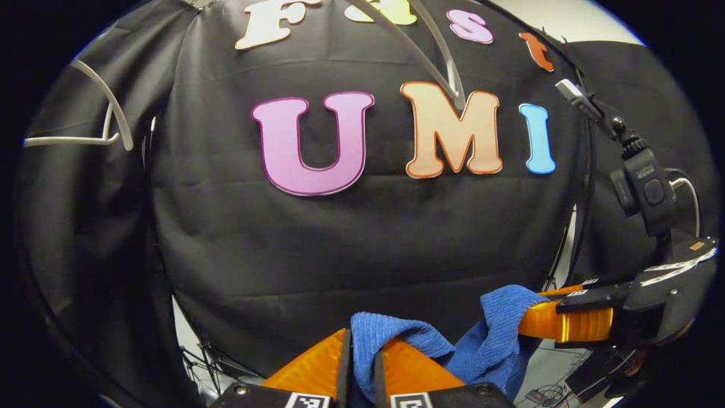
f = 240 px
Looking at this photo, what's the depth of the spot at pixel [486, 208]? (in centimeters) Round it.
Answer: 63 centimeters
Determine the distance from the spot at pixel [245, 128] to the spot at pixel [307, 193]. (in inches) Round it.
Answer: 11 inches
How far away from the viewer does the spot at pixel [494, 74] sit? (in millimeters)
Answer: 596 millimeters
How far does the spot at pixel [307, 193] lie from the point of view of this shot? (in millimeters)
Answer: 578 millimeters
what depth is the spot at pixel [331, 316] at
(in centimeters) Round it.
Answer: 64 centimeters
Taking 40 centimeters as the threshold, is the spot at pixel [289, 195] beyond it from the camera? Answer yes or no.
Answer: Yes
